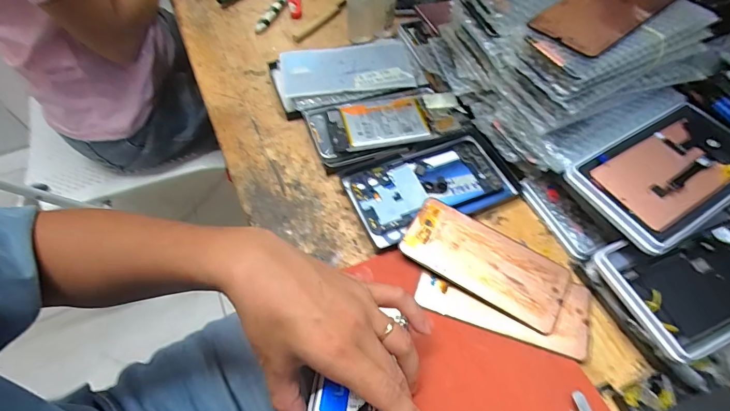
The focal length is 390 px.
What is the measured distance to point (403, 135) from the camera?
17.01 inches

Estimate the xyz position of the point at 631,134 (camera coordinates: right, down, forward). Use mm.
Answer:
(257, -68, 372)

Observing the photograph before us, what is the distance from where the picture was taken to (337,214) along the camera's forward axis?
0.41m

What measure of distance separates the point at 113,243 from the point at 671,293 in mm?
457

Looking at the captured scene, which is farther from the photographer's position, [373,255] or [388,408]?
[373,255]

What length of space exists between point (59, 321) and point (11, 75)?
67.4cm

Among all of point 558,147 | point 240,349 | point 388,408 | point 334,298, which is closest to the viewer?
point 388,408

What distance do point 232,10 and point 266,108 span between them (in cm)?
20.6

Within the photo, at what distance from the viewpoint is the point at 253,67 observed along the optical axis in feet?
1.70

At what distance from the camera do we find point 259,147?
1.470ft

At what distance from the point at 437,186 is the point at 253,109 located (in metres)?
0.25

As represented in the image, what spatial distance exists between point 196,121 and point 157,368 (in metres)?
0.44

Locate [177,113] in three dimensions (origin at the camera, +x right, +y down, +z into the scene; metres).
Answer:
(-0.347, -0.171, 0.715)

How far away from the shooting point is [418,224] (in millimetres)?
377

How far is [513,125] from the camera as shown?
1.304 feet

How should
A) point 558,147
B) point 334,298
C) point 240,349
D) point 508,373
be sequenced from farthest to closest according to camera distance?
point 240,349, point 558,147, point 508,373, point 334,298

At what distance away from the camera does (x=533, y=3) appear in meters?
0.38

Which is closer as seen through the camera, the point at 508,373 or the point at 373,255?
the point at 508,373

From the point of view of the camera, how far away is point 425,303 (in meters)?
0.35

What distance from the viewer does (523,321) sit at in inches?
13.33

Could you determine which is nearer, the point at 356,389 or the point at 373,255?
the point at 356,389

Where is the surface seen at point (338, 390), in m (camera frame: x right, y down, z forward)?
(-0.020, 0.144, 0.300)

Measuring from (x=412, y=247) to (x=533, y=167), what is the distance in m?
0.15
